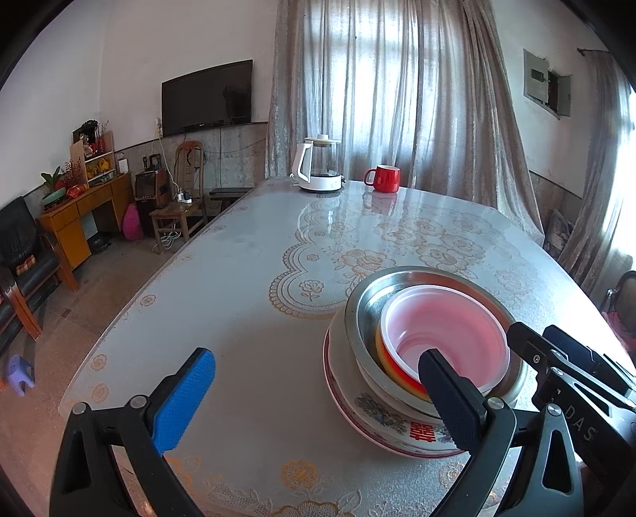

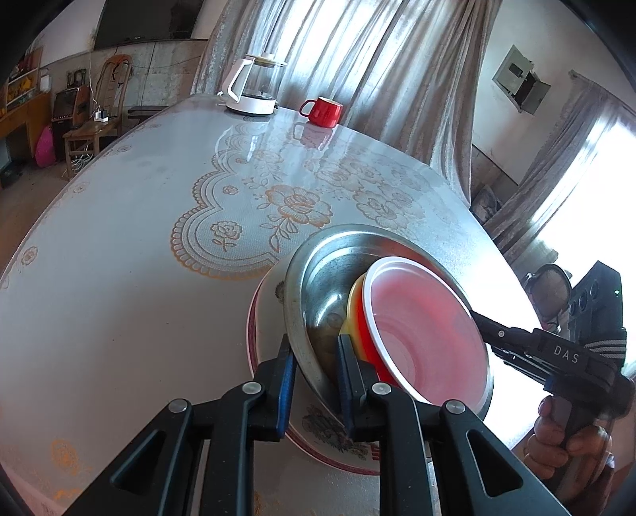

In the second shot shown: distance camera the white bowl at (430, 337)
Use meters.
0.171
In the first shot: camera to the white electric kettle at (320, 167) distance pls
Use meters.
0.674
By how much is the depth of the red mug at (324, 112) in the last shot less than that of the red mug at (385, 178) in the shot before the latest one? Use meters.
0.140
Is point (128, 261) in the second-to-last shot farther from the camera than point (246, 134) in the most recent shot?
yes
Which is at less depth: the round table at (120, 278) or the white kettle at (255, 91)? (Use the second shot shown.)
round table
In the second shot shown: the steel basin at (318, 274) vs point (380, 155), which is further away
point (380, 155)
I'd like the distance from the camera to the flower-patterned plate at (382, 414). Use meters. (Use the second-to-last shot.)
0.147
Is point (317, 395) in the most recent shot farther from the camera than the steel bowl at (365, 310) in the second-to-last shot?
no
